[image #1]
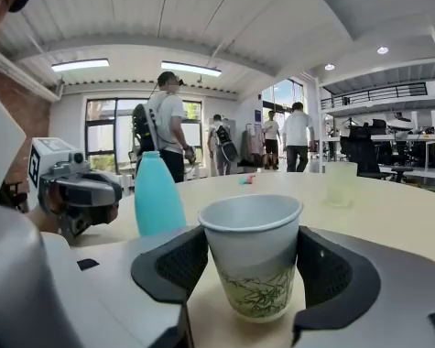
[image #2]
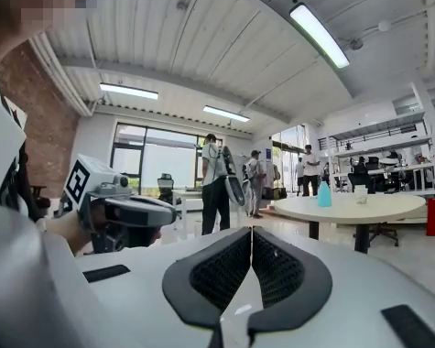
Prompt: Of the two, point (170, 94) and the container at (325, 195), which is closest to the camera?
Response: container at (325, 195)

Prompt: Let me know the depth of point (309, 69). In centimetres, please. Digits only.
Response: 170

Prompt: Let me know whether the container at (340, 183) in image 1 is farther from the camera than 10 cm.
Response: Yes.

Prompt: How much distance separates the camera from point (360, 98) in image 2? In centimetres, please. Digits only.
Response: 172

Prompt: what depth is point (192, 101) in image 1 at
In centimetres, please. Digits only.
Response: 431

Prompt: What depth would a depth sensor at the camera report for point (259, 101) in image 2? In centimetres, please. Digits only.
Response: 306

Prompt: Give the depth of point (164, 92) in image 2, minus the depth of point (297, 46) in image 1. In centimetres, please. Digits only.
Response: 133

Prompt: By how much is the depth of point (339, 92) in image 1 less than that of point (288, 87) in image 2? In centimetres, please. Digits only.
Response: 81

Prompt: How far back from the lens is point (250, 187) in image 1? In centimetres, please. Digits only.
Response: 48

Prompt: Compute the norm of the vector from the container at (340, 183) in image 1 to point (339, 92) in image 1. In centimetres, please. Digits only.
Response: 255

